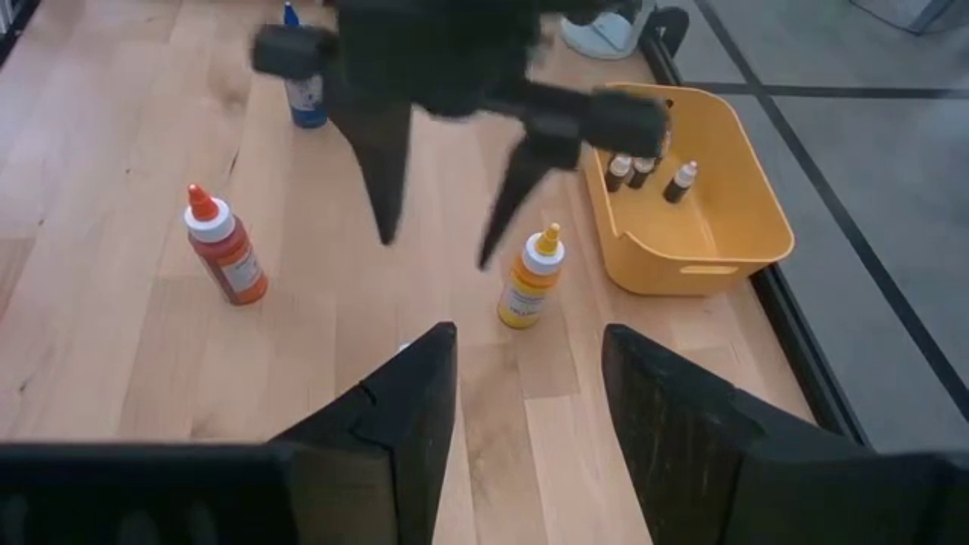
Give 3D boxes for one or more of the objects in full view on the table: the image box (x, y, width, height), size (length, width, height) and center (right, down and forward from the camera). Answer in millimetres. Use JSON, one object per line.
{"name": "red glue bottle", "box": [183, 185, 85, 119], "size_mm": [33, 28, 105], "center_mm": [-177, -9, 346]}

